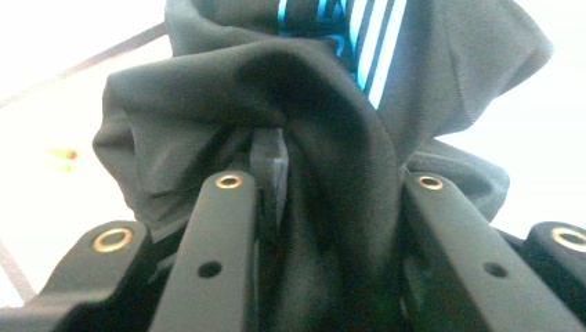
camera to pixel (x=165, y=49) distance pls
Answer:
Estimated at 8.8 inches.
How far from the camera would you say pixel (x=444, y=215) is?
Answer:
It's roughly 2.7 inches from the lens.
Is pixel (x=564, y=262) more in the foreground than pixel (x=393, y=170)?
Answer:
yes
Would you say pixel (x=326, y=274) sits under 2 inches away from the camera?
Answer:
no
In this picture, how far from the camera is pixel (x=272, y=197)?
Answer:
Depth: 3.5 inches.
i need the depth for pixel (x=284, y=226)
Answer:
3.6 inches from the camera.
